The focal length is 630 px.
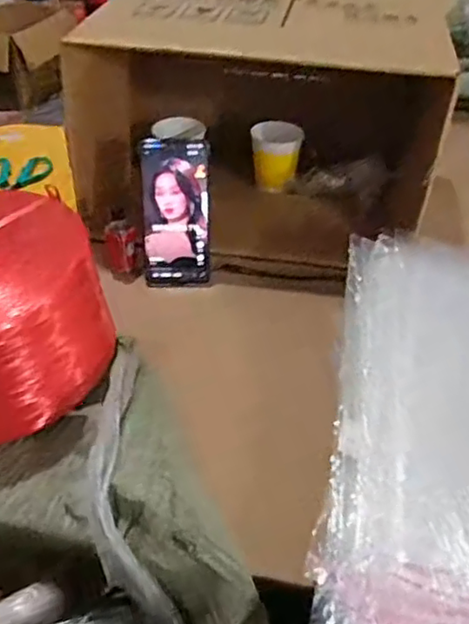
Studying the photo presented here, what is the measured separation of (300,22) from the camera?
0.726 m

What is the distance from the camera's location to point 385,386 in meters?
0.552

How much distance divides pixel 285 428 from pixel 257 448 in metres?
0.035

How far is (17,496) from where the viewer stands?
0.521 m

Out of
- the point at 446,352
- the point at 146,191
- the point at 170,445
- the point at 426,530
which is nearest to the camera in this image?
the point at 426,530

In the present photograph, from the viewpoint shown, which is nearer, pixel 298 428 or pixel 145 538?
pixel 145 538

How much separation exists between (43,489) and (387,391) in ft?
1.002

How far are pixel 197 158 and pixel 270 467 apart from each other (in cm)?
34.1

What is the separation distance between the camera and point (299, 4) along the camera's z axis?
781 millimetres

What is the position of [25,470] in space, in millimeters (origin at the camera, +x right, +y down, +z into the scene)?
(-189, 144, 565)

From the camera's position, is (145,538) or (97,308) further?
(97,308)

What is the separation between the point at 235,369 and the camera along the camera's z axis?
63.2 centimetres

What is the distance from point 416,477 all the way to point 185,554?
189 millimetres

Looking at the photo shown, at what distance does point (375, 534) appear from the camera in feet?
1.507

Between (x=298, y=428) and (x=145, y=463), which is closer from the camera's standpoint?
(x=145, y=463)

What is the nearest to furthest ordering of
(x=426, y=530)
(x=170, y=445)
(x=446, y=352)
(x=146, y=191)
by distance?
1. (x=426, y=530)
2. (x=170, y=445)
3. (x=446, y=352)
4. (x=146, y=191)

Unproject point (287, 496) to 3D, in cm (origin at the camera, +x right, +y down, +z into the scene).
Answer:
(5.1, 17.9, 60.8)

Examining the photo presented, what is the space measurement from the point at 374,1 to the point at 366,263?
372 mm

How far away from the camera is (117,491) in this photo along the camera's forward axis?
0.486 metres

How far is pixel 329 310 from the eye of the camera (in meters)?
0.634

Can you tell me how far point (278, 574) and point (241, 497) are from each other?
0.078m

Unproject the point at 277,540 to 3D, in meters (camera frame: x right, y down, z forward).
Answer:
(0.041, 0.218, 0.598)

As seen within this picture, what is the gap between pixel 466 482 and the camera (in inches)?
19.46
